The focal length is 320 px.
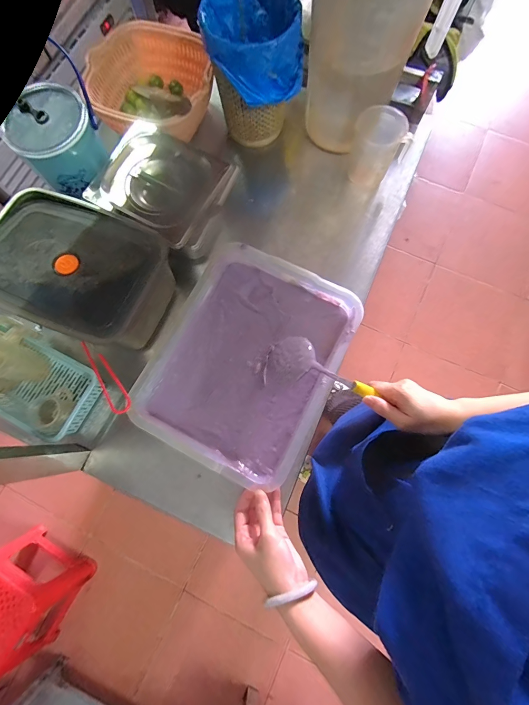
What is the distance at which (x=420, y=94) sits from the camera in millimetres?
613

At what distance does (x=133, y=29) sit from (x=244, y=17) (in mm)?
235

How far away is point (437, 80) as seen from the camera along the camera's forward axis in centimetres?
59.3

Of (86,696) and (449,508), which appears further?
(86,696)

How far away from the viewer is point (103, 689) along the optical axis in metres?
1.010

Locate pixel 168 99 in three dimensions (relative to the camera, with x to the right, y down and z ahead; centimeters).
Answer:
(-15.5, -40.8, 52.1)

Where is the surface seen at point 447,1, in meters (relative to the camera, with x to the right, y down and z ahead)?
(0.263, -0.506, 0.474)

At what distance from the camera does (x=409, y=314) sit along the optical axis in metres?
1.431

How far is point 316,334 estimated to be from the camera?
0.488 metres

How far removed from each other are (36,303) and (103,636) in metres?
1.260

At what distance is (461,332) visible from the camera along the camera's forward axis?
4.748ft

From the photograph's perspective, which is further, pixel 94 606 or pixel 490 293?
pixel 490 293

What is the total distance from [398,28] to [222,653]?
1.632 metres

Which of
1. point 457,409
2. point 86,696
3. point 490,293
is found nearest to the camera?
point 457,409

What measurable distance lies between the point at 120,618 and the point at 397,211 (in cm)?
149.0

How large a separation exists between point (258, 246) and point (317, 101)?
26.2 centimetres

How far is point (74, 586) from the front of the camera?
41.29 inches

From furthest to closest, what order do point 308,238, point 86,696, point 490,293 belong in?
point 490,293, point 86,696, point 308,238

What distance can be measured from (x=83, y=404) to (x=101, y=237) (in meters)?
0.241

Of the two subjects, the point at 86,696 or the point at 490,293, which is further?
the point at 490,293

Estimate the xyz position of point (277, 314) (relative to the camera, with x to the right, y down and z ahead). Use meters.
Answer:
(0.019, -0.058, 0.489)

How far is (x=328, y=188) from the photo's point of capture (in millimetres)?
585

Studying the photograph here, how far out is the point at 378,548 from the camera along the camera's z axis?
14.65 inches
